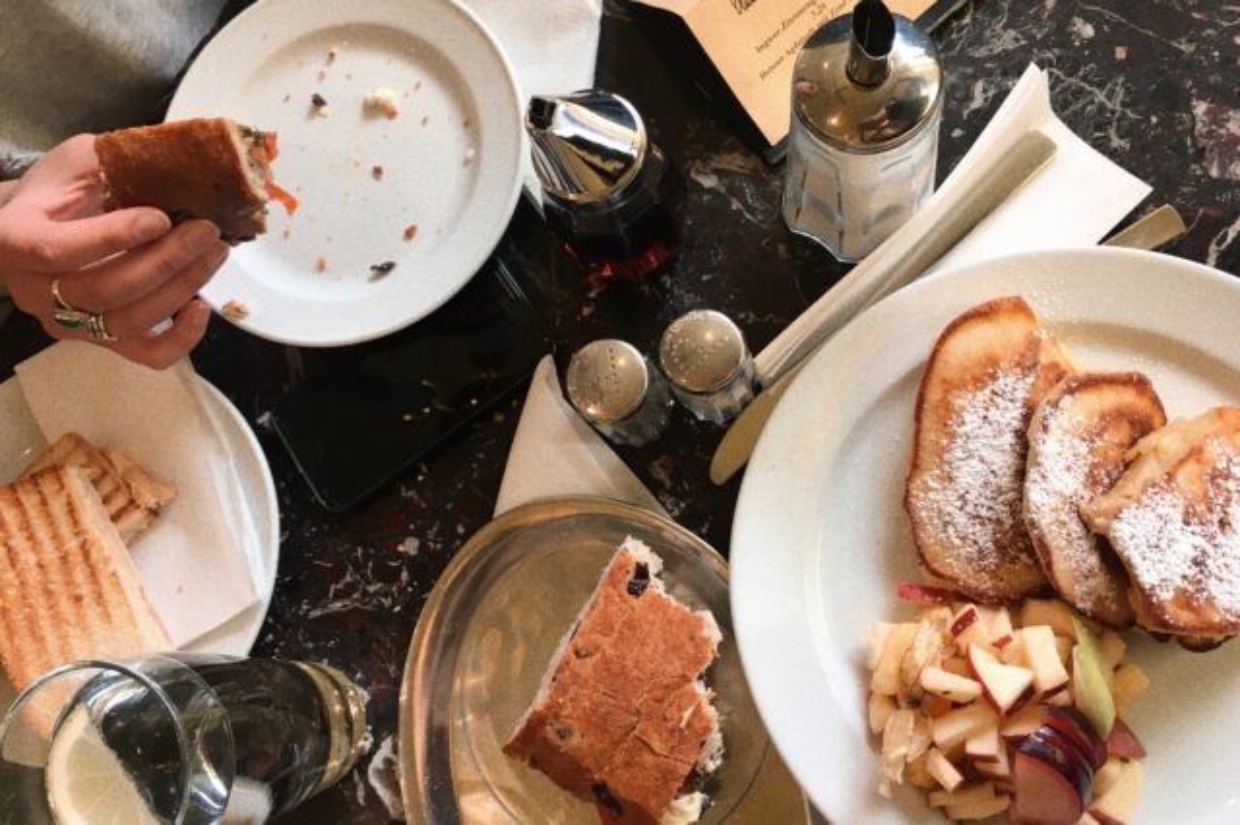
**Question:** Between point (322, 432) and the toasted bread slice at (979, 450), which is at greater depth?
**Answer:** I think point (322, 432).

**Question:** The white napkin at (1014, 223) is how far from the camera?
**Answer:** Roughly 747 millimetres from the viewpoint.

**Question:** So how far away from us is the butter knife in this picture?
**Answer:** Roughly 752 millimetres from the viewpoint.

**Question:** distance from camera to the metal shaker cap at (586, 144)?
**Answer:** The camera is 723 millimetres from the metal shaker cap at (586, 144).

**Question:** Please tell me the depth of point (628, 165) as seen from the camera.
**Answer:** Maybe 731 millimetres.

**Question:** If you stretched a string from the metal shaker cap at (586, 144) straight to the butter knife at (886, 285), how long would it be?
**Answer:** Around 149 millimetres.

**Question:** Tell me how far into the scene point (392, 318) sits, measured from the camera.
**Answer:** Estimated at 791 millimetres.

